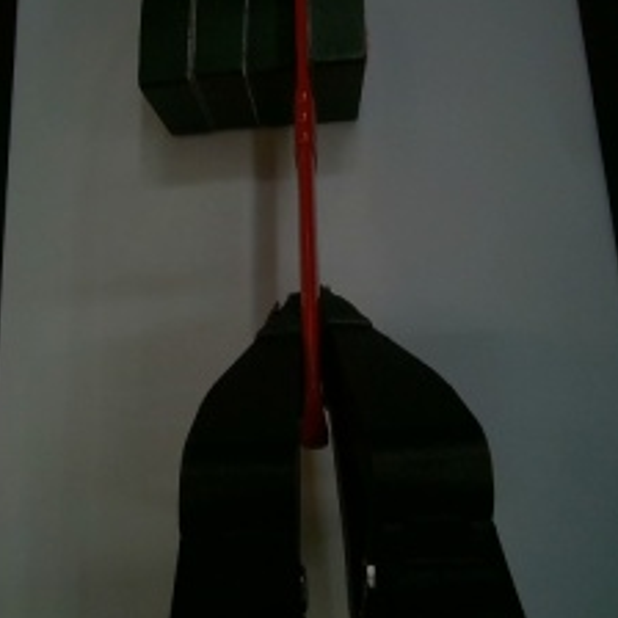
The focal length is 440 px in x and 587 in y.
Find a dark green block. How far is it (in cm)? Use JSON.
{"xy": [222, 1], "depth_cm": 15.8}
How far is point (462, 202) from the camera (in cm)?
17.3
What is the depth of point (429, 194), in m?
0.175
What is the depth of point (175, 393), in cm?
17.4
